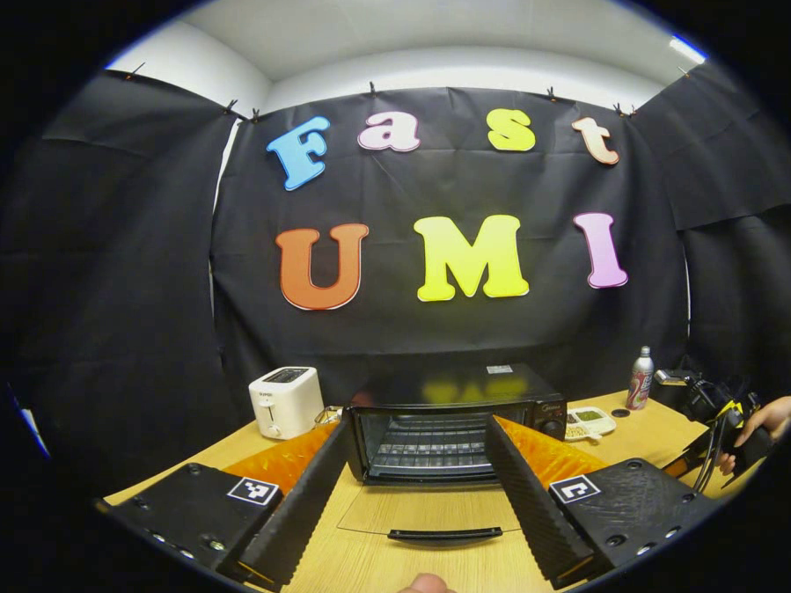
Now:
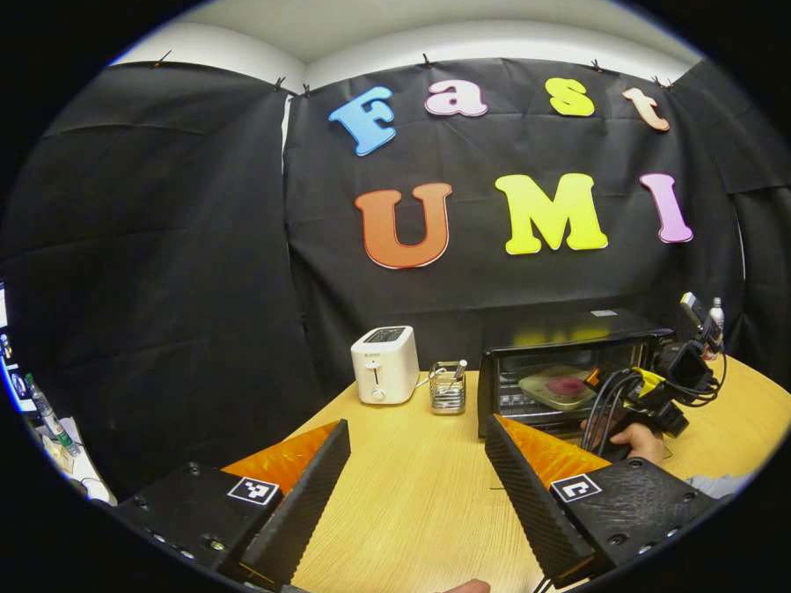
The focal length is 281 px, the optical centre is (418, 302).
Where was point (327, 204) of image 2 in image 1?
[251, 238]
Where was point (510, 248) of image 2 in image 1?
[422, 295]
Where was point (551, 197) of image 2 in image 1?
[471, 241]
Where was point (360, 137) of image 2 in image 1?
[291, 171]
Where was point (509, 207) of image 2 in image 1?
[425, 251]
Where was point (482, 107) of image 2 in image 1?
[414, 142]
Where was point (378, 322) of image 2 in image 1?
[288, 360]
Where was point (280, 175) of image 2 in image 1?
[212, 205]
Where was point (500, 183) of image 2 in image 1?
[418, 225]
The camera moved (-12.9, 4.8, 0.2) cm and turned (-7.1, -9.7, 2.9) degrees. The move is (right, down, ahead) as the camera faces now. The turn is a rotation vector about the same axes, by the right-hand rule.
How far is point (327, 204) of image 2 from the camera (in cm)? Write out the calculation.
Match in image 1: (251, 238)
Lens distortion: too large to triangulate
Depth ≈ 83.4 cm
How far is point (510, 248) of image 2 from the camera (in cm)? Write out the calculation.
Match in image 1: (422, 295)
Lens distortion: too large to triangulate
Depth ≈ 76.3 cm
